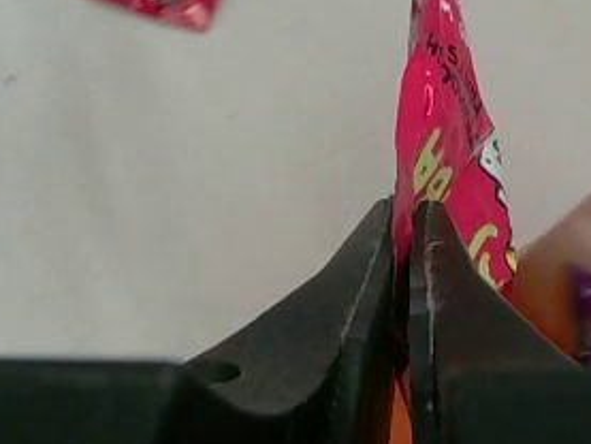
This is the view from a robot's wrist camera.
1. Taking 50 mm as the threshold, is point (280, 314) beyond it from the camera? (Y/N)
Y.
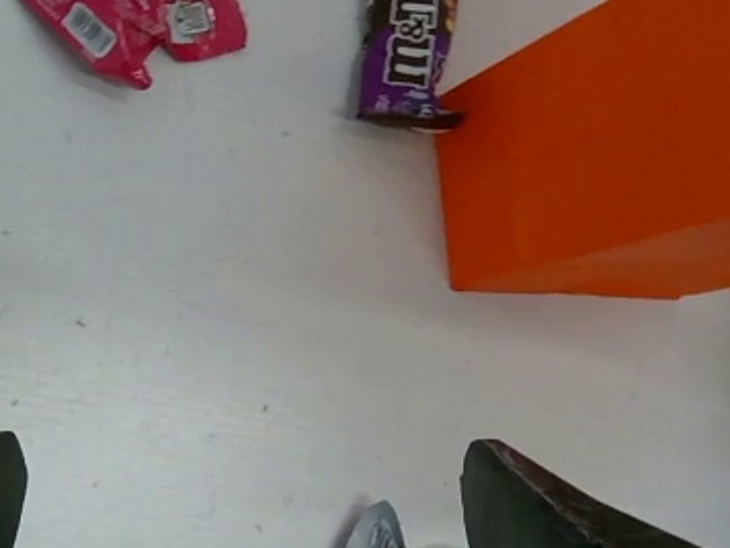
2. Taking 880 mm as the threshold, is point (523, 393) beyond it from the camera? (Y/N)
N.
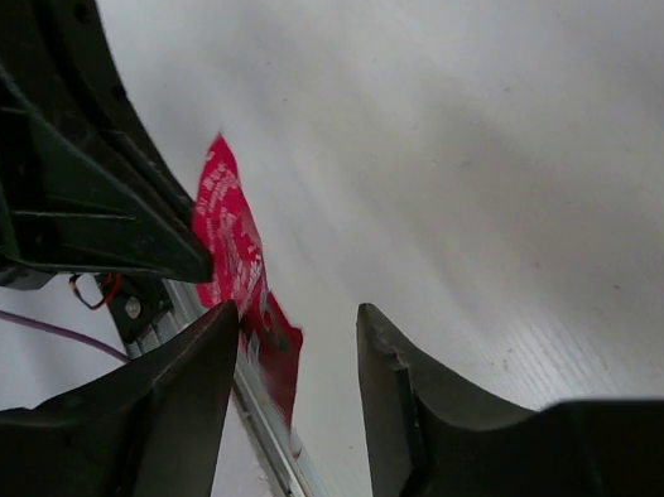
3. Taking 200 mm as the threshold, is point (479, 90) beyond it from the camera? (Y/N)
Y.
